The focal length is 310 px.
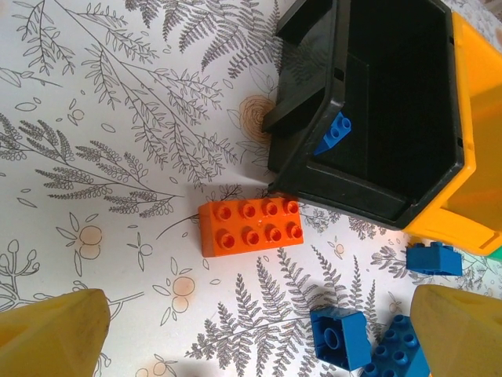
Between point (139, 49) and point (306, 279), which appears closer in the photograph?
point (139, 49)

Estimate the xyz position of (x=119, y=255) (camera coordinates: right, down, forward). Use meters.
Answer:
(-0.073, 0.036, 0.164)

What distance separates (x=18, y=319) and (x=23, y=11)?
0.17 metres

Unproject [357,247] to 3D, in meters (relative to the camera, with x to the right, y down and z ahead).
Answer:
(0.085, 0.047, 0.250)

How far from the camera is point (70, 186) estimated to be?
0.524 feet

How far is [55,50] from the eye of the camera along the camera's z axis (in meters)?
0.17

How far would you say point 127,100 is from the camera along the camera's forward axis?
0.18 metres

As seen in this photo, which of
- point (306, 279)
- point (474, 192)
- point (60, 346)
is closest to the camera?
point (60, 346)

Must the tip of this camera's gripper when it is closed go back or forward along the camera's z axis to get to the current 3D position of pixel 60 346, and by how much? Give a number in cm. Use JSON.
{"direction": "back", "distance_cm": 2.1}

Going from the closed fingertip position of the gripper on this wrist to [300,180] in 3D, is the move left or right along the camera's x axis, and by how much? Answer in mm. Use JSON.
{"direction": "right", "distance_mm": 26}

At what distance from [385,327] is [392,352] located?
2.7 centimetres

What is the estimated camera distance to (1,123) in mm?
151

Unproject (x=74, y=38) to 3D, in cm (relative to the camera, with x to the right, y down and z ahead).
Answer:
(-10.5, -8.8, 17.7)

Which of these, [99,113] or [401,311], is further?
[401,311]

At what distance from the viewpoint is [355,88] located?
0.947 ft

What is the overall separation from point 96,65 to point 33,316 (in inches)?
6.06

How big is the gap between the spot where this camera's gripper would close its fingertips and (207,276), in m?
0.10

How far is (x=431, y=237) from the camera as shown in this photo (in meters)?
0.25

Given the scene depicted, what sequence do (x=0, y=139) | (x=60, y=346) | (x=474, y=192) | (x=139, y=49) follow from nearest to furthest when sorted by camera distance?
1. (x=60, y=346)
2. (x=0, y=139)
3. (x=139, y=49)
4. (x=474, y=192)

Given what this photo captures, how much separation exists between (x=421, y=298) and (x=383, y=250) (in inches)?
7.39

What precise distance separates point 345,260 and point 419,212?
2.57 inches

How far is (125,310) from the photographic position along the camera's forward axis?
160mm

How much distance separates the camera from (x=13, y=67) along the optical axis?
15.9 cm

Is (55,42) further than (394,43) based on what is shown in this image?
No

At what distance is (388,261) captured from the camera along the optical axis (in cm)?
26.4

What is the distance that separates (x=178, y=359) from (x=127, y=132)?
132 millimetres

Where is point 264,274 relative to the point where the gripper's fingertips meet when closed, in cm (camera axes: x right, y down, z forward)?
(0.5, 2.3, 11.0)
